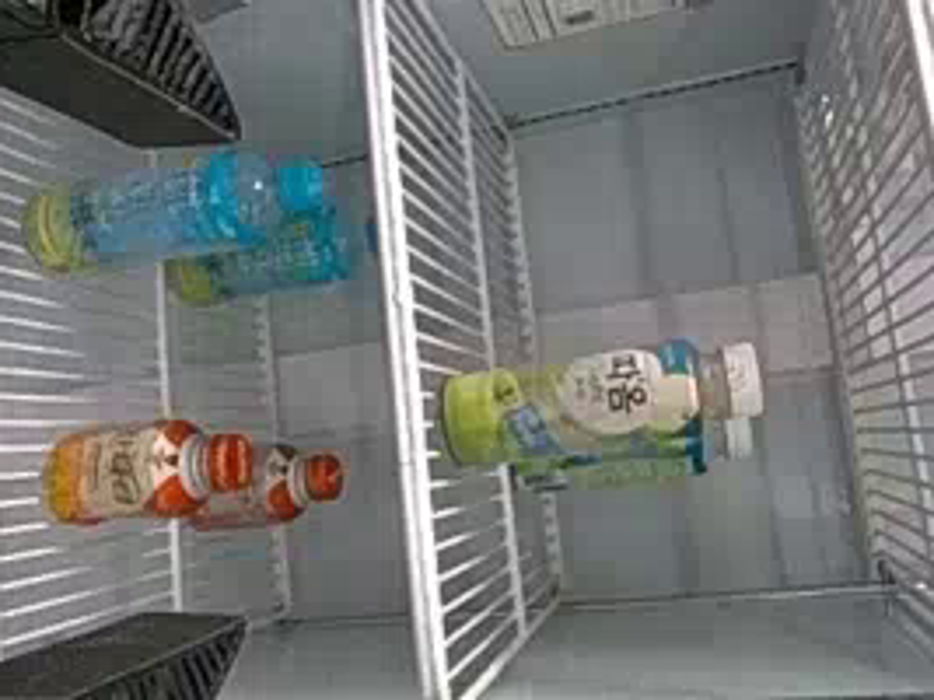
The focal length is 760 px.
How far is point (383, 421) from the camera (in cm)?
77.4
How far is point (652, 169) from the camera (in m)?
0.736
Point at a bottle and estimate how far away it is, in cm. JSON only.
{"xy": [124, 470], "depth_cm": 48.3}
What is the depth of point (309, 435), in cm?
79.0
